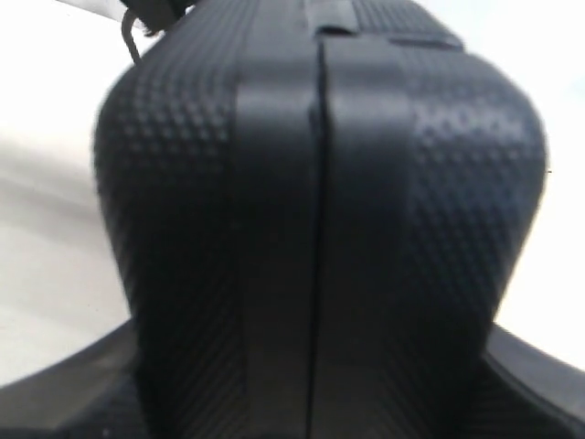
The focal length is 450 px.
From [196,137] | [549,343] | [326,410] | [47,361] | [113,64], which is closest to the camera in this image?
[196,137]

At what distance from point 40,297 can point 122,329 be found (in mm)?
244

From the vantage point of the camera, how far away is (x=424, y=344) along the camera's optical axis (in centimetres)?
6.8

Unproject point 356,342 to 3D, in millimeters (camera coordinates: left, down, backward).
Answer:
(-10, 21, -68)

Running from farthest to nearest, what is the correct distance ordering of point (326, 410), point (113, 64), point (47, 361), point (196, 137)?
point (113, 64) > point (47, 361) > point (326, 410) > point (196, 137)

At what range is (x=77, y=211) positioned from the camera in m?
0.349

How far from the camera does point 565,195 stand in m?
0.599

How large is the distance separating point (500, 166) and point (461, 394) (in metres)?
0.043

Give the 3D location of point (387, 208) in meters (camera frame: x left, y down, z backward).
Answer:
(-0.012, 0.001, -0.056)

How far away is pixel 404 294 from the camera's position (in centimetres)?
6.3

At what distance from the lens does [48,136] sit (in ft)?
1.317

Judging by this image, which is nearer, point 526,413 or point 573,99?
point 526,413

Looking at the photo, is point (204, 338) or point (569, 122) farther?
point (569, 122)

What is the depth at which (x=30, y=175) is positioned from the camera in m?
0.364

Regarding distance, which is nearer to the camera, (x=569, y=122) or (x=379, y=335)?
(x=379, y=335)

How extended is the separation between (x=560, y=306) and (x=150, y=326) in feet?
1.527

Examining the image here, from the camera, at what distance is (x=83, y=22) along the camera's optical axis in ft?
1.839

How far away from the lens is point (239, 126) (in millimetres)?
53

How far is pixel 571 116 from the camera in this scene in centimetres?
55.2

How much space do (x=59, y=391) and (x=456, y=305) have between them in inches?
2.25

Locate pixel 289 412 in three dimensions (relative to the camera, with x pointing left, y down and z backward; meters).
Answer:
(0.000, 0.036, -0.077)

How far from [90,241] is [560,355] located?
1.292 ft
